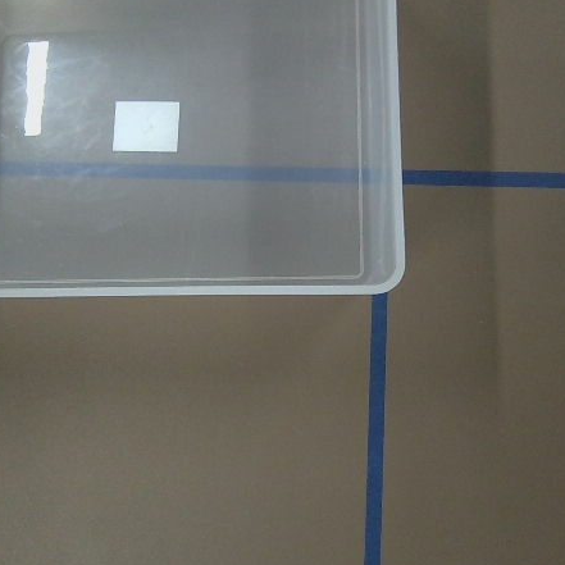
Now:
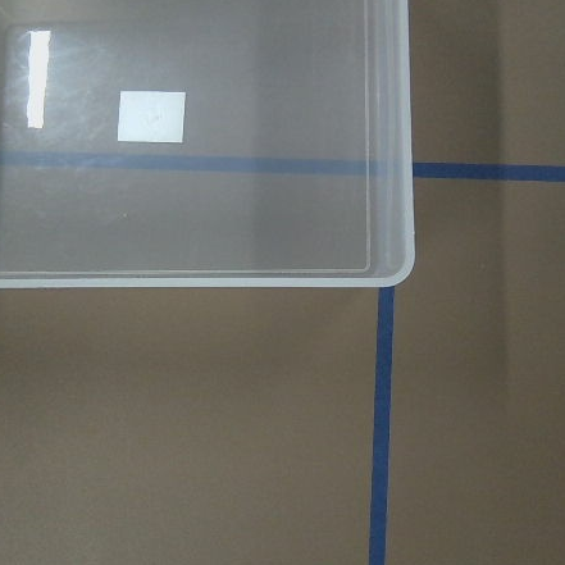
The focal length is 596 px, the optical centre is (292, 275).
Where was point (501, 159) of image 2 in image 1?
[491, 166]
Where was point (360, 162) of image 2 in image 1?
[353, 170]
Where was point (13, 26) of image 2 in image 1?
[10, 37]
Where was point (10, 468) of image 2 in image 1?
[8, 475]
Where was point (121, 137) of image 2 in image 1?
[116, 147]
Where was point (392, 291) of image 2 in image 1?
[385, 297]
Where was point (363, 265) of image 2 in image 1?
[356, 272]
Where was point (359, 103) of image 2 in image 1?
[351, 112]
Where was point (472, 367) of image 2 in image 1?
[464, 371]
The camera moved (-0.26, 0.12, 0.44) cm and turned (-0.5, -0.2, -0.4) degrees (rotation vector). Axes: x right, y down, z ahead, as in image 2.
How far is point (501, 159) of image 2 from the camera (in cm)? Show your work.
Same point in image 1: (491, 166)
Lens distortion: small
With the camera's turn undone = (491, 166) rotated by (0.5, 0.2, 0.4) degrees = (494, 162)
Shift in x = 494 − 501 = -7 px, too small to triangulate
Estimated depth ≈ 38.2 cm
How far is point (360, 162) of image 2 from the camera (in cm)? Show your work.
Same point in image 1: (353, 170)
Lens distortion: small
With the camera's turn undone = (353, 170) rotated by (0.5, 0.2, 0.4) degrees = (356, 165)
Shift in x = 356 − 360 = -4 px, too small to triangulate
Estimated depth ≈ 38.8 cm
